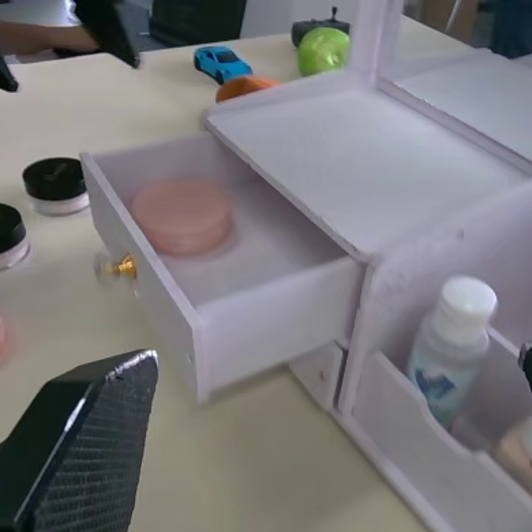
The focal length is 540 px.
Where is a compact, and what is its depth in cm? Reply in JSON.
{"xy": [53, 180], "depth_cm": 43.2}
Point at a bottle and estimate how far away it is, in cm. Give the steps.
Pixel: (450, 347)
Opposite edges: (427, 398), (479, 281)
Apparent size = sqrt((479 - 427)^2 + (398 - 281)^2) = 128 px
Actual size ≈ 5.7 cm
Distance from the camera = focal length * actual size / apparent size = 540 * 5.7 / 128 = 24.0 cm
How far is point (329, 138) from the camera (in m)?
0.305
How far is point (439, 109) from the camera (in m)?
0.308
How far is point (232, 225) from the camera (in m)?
0.310
